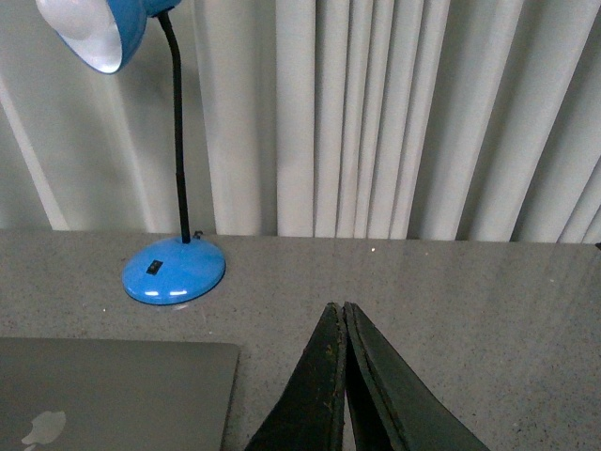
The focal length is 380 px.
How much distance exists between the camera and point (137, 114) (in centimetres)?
51.2

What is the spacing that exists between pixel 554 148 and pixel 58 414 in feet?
2.261

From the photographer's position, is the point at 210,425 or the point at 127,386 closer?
the point at 210,425

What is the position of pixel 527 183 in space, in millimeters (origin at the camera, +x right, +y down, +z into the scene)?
(334, -69, 548)

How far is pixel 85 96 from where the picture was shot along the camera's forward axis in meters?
0.545

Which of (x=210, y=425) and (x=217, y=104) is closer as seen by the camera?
(x=210, y=425)

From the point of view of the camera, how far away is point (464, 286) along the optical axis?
1.690ft

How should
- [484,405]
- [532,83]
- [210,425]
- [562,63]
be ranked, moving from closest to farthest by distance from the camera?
1. [210,425]
2. [484,405]
3. [562,63]
4. [532,83]

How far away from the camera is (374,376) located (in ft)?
0.236

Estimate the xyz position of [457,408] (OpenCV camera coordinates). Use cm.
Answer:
(15.2, 17.2, 35.9)

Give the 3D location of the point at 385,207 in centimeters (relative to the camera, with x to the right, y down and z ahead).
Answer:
(13.1, -3.6, 57.9)

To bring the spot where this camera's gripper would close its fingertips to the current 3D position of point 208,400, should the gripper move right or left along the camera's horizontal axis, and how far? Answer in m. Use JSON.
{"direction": "left", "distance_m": 0.095}

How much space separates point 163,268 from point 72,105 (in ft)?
0.922

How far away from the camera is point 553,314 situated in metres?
0.469

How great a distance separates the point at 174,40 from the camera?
1.346ft

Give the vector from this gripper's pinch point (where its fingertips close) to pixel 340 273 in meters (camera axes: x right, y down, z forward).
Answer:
(0.048, 0.039, 0.431)

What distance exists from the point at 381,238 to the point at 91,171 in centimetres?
48.5

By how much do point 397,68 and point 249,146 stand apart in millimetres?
223

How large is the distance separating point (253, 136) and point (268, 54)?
11.1 cm

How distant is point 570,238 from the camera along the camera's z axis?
23.93 inches

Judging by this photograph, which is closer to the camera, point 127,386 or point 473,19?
point 127,386

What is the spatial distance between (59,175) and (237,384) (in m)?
0.439

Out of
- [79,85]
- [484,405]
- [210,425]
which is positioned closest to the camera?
[210,425]

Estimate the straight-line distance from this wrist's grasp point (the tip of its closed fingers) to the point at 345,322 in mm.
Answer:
11

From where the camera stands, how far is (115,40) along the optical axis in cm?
33.5

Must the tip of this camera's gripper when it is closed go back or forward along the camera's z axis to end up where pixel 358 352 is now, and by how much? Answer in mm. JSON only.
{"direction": "back", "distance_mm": 21}

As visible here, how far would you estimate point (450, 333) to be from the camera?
44.0cm
